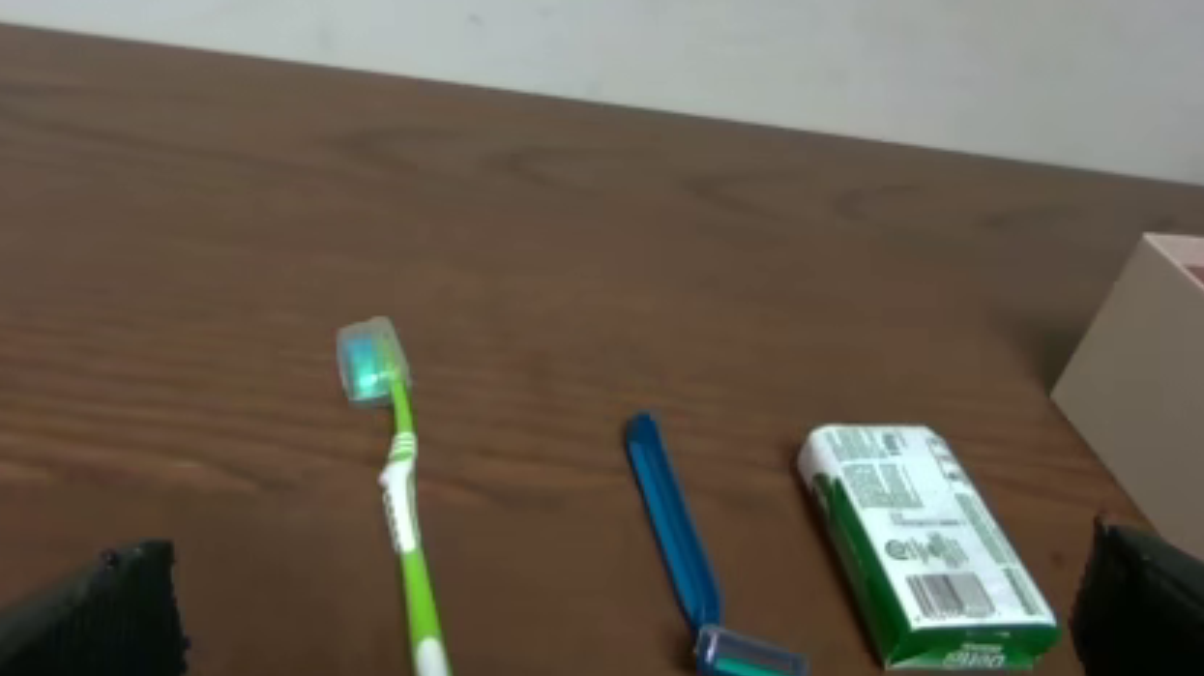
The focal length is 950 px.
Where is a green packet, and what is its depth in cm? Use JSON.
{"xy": [947, 596], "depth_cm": 28.9}
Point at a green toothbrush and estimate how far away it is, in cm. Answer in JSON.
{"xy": [375, 372], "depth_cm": 34.5}
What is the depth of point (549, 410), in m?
0.364
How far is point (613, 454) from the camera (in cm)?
35.1
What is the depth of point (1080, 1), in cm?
62.3
